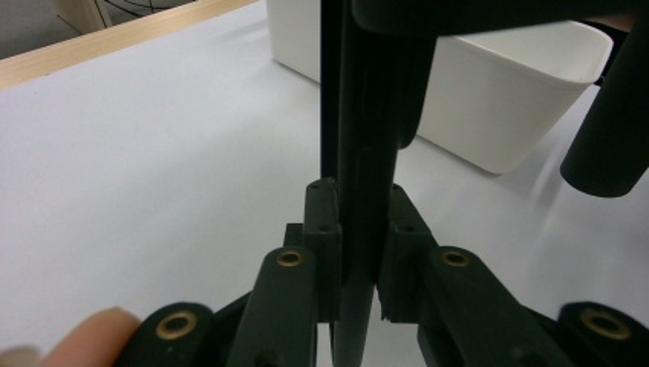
Distance of the point at x=498, y=214 from the lens? I need it in centimeters. Roughly is fine. Just the number.
=> 25
Camera distance of the point at x=548, y=120? I need it in centimeters. Roughly is fine. Just the number.
=> 22
Tell me the distance between the camera and the point at x=245, y=260. I need it in centimeters. Roughly is fine. Just the number.
=> 21
Estimate depth: the point at x=124, y=245. I need it in centimeters. Roughly is fine. Just the number.
=> 20
Give me the direct distance from the point at x=498, y=214 to the point at x=222, y=98. I need it in centimeters. Roughly is fine. Just the number.
=> 26
